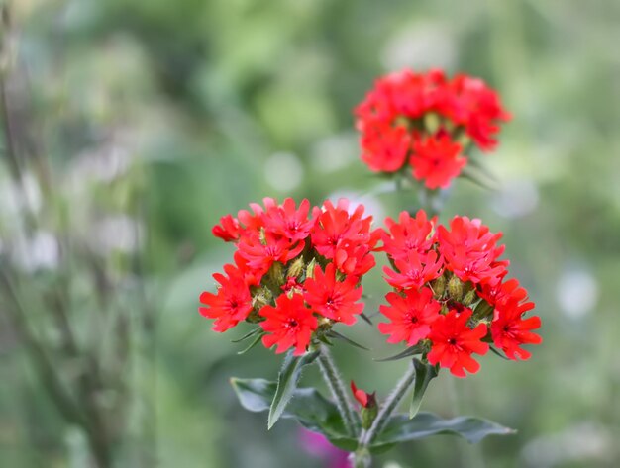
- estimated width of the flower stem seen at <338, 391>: 5 millimetres
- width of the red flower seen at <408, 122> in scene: 54 millimetres
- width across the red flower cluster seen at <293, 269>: 55 millimetres
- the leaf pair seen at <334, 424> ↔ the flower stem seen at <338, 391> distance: 22 millimetres
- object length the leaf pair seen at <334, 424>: 86 millimetres
